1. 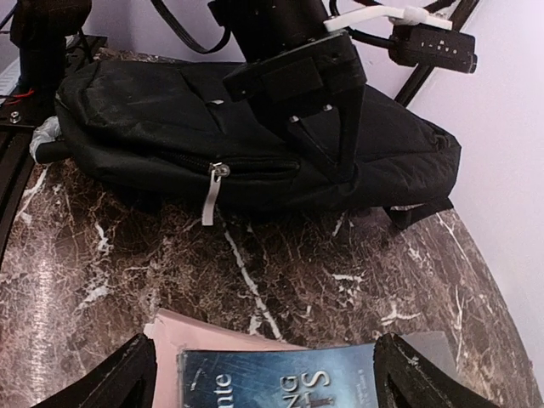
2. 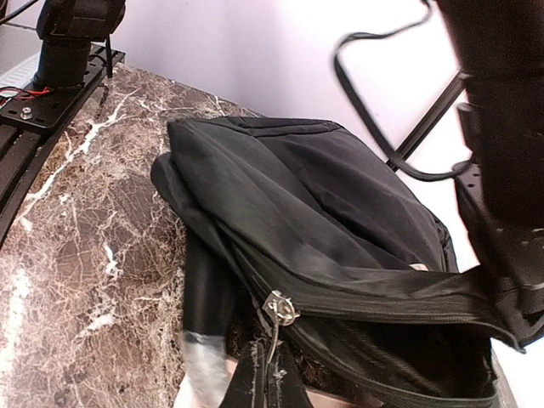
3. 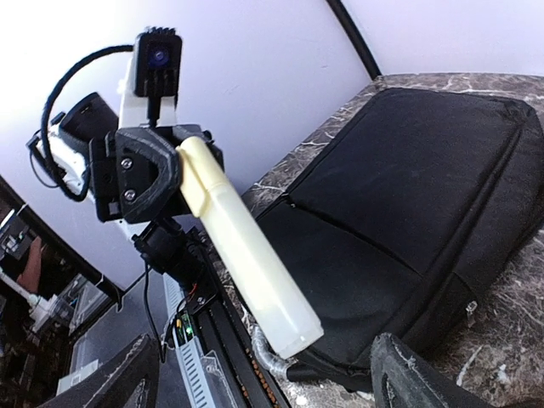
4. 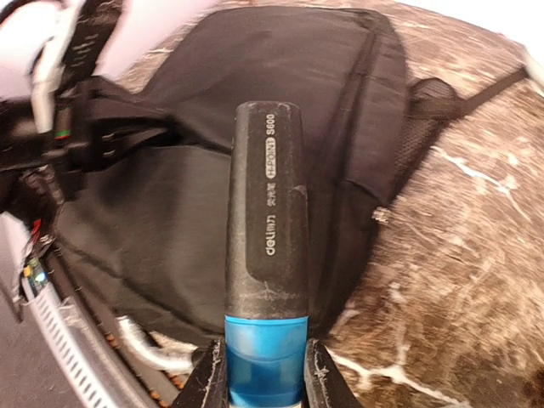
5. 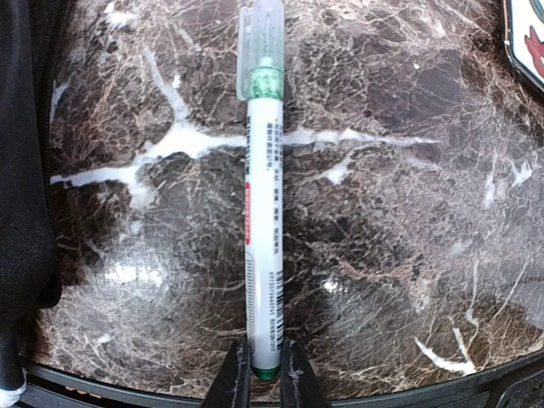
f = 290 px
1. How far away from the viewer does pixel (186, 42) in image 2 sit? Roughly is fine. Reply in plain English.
Somewhere near 471 mm.
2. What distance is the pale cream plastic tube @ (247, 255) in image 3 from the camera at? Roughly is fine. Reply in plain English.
That's 113 mm.
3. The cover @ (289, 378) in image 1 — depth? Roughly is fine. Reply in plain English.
138 mm, roughly.
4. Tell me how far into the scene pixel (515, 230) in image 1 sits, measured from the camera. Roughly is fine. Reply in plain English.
423 mm.
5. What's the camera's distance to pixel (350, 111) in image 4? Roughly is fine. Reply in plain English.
I'd estimate 225 mm.
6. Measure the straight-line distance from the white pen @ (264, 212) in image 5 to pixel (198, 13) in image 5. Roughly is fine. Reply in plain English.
Around 86 mm.
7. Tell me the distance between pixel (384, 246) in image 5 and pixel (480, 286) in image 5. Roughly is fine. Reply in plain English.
The distance is about 62 mm.
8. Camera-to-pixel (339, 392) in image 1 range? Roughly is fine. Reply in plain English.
It's roughly 141 mm from the lens.
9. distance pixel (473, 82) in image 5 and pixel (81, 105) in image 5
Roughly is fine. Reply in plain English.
They're about 174 mm apart.
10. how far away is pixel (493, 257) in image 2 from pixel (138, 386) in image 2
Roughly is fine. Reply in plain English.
Somewhere around 194 mm.
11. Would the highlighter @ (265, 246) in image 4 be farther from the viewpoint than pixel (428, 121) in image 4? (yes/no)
no
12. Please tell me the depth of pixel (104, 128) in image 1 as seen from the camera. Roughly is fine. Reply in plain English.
Approximately 146 mm.
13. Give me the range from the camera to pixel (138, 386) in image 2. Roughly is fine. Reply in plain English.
That's 138 mm.
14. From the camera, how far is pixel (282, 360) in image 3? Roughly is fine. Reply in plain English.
Depth: 310 mm.
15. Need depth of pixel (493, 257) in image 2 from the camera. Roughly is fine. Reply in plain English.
The depth is 90 mm.
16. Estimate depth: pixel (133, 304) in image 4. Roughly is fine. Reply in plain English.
The camera is 190 mm from pixel (133, 304) in image 4.
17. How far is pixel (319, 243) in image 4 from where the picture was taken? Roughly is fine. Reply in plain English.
It's 181 mm away.
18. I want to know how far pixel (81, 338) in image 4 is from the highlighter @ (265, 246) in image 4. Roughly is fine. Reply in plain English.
Best guess: 313 mm.
